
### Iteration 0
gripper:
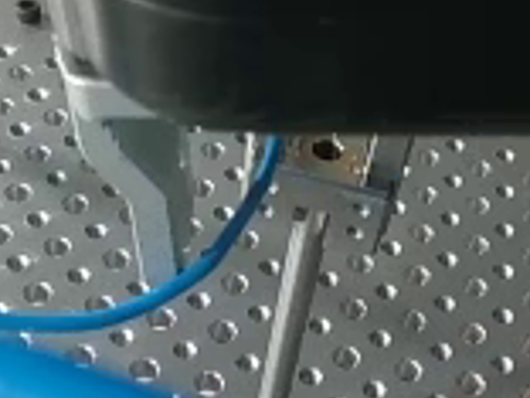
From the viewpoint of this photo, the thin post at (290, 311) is 246 mm away.
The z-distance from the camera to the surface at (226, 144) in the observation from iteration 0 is 387 mm.

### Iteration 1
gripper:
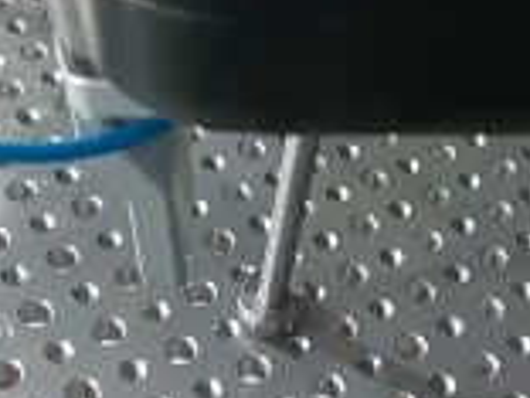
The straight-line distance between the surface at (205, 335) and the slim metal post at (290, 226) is 43 mm.
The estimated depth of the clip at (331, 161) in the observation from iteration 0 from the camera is 208 mm.
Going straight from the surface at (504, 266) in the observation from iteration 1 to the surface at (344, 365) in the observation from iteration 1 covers 63 mm.
